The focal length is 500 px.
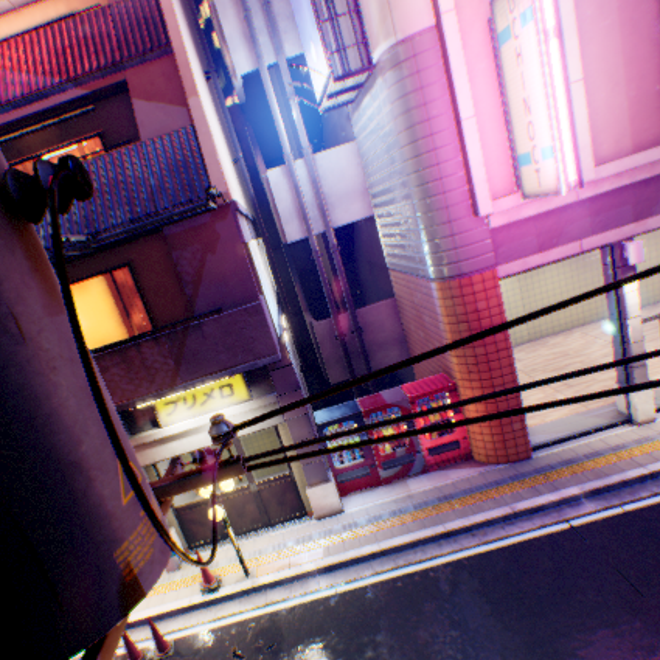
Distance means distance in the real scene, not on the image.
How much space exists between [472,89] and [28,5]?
11147mm

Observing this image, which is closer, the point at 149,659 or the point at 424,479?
the point at 149,659

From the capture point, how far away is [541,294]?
18.9 m

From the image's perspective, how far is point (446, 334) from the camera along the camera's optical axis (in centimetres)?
1154

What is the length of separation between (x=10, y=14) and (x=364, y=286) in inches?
558

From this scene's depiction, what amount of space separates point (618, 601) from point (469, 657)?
245 cm

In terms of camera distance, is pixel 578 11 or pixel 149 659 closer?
pixel 149 659

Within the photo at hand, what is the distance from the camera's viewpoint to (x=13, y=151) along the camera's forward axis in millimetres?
11314

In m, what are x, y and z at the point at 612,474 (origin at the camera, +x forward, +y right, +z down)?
(10.34, 5.67, 2.98)

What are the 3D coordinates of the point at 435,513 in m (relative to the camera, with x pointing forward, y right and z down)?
(10.51, 2.23, 3.96)

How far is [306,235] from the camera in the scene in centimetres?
1514

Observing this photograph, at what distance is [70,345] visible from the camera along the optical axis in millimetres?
1381

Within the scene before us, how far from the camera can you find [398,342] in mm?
16050

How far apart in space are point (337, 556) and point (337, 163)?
1063 cm

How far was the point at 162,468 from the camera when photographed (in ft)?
40.2

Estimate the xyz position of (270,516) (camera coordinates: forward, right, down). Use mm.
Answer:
(11498, -1443, 4529)

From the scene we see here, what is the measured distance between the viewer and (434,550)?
9687mm

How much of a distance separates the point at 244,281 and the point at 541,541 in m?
7.37

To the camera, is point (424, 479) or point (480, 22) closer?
point (480, 22)

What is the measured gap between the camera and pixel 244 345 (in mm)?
9571

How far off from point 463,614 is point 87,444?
8.52 m

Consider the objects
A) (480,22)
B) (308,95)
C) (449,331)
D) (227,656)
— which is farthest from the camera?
(308,95)

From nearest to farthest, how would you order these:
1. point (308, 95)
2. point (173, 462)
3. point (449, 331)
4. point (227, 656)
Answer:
point (173, 462) → point (227, 656) → point (449, 331) → point (308, 95)
